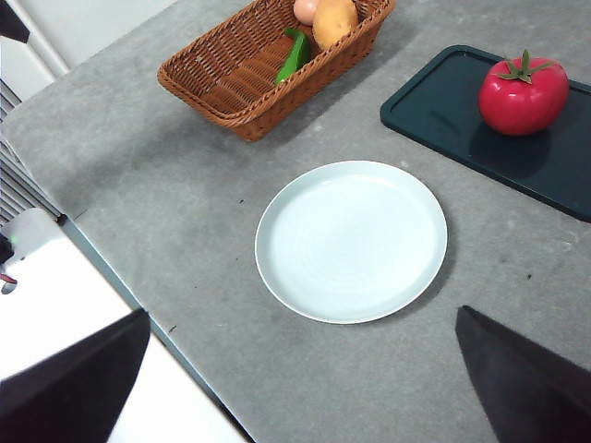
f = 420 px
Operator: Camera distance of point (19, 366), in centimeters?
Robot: It's roughly 41.3 cm from the lens.
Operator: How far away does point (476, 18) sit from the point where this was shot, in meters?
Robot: Roughly 0.572 m from the viewpoint.
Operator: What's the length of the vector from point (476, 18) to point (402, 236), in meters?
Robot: Somewhere around 0.367 m.
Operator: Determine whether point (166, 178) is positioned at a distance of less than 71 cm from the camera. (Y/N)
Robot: Y
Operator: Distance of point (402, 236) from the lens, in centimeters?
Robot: Point (402, 236) sits about 40.1 cm away.
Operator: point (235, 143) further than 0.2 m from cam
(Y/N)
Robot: Y
